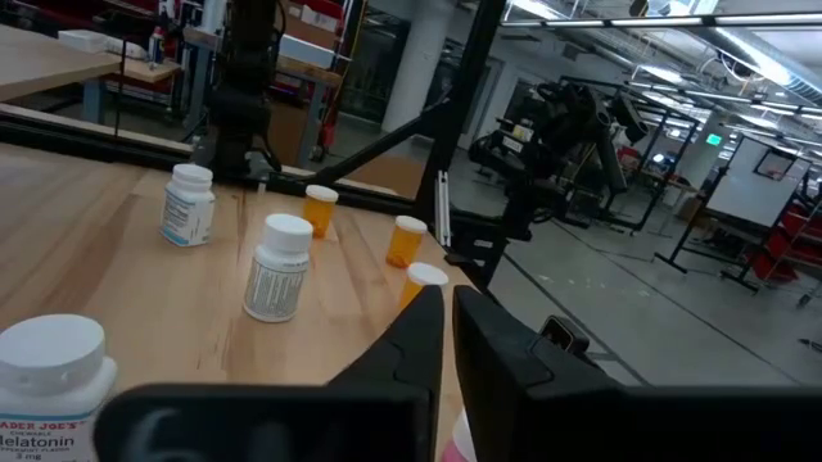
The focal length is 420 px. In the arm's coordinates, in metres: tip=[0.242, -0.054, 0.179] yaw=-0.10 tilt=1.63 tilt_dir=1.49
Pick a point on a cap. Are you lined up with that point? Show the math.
Cap: pixel (289, 231)
Where the gripper would land if lowered straight down: below the picture
Gap right in the picture ≈ -0.101 m
Gap up in the picture ≈ 0.254 m
Picture right, in the arm's axes = (cos(yaw), sin(yaw)) = (cos(-0.10), sin(-0.10)) = (0.995, -0.100)
Picture up, in the arm's axes = (-sin(yaw), cos(yaw)) = (0.100, 0.995)
Move = gap right * picture right + gap up * picture up = -0.101 * (0.995, -0.100) + 0.254 * (0.100, 0.995) = (-0.075, 0.263) m
Goal = tip + move = (0.242, -0.054) + (-0.075, 0.263) = (0.167, 0.209) m
Distance to move = sqrt((-0.075)^2 + 0.263^2) = 0.273 m
Lined up (within 0.02 m)? 0.273 >= 0.02, so no
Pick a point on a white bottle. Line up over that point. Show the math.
White bottle: pixel (189, 196)
Where the gripper would land if lowered straight down: below the picture
Gap right in the picture ≈ -0.233 m
Gap up in the picture ≈ 0.340 m
Picture right, in the arm's axes = (cos(yaw), sin(yaw)) = (cos(-0.10), sin(-0.10)) = (0.995, -0.100)
Picture up, in the arm's axes = (-sin(yaw), cos(yaw)) = (0.100, 0.995)
Move = gap right * picture right + gap up * picture up = -0.233 * (0.995, -0.100) + 0.340 * (0.100, 0.995) = (-0.198, 0.362) m
Goal = tip + move = (0.242, -0.054) + (-0.198, 0.362) = (0.044, 0.308) m
Distance to move = sqrt((-0.198)^2 + 0.362^2) = 0.413 m
Lined up to begin with (within 0.02 m)? 0.413 >= 0.02, so no
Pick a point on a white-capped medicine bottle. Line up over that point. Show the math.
White-capped medicine bottle: pixel (280, 254)
Where the gripper would land if lowered straight down: below the picture
Gap right in the picture ≈ -0.104 m
Gap up in the picture ≈ 0.251 m
Picture right, in the arm's axes = (cos(yaw), sin(yaw)) = (cos(-0.10), sin(-0.10)) = (0.995, -0.100)
Picture up, in the arm's axes = (-sin(yaw), cos(yaw)) = (0.100, 0.995)
Move = gap right * picture right + gap up * picture up = -0.104 * (0.995, -0.100) + 0.251 * (0.100, 0.995) = (-0.078, 0.260) m
Goal = tip + move = (0.242, -0.054) + (-0.078, 0.260) = (0.164, 0.206) m
Distance to move = sqrt((-0.078)^2 + 0.260^2) = 0.271 m
Lined up to begin with (within 0.02 m)? 0.271 >= 0.02, so no
